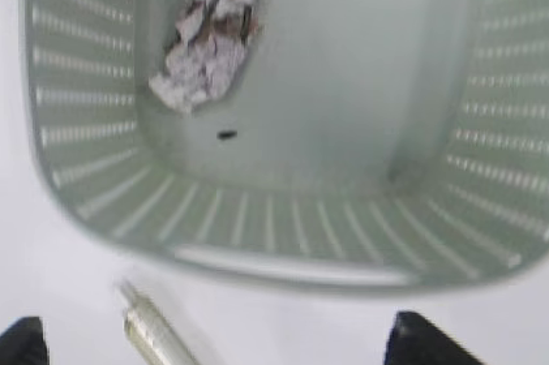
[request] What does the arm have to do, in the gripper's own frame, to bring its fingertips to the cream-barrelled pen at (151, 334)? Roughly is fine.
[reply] 2 centimetres to the left, then 8 centimetres down, then 11 centimetres forward.
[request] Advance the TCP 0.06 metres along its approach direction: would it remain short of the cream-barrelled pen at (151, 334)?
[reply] Yes.
